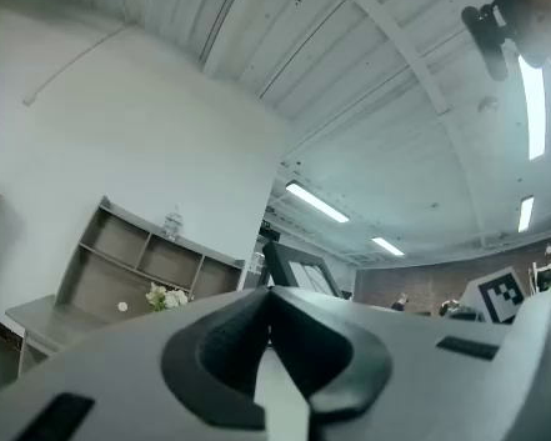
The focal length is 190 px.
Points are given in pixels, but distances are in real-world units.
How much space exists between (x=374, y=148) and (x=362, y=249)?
12.284 feet

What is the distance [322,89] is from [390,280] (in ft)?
17.861

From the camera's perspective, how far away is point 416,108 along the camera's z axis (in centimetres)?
140.7

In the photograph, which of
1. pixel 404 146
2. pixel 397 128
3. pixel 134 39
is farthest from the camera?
pixel 404 146

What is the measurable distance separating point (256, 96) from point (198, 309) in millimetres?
2116

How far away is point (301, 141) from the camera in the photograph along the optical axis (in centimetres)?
220.5

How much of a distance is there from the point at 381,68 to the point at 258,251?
12.762 feet

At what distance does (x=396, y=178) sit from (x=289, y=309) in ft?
9.538

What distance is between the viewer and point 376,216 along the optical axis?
11.156 feet

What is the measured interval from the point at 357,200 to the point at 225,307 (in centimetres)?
334.3

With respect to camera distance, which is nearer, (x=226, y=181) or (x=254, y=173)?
(x=226, y=181)

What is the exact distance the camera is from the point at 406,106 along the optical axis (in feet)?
4.696

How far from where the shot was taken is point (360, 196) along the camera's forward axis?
2973mm

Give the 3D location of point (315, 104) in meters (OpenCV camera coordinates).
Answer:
(0.426, -1.181, 1.688)

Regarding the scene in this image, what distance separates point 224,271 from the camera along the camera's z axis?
3.904 feet

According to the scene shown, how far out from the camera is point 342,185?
2812mm

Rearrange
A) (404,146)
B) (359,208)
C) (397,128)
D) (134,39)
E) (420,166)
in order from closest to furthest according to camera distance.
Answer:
(134,39), (397,128), (404,146), (420,166), (359,208)

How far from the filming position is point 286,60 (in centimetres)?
131.9

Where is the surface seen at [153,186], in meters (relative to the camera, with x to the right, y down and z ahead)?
(-0.758, -0.192, 1.020)

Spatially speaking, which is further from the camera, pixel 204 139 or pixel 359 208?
pixel 359 208

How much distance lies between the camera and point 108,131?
86.6cm

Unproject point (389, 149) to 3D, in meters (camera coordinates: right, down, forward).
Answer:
(1.375, -0.813, 1.968)

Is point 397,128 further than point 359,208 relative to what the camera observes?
No
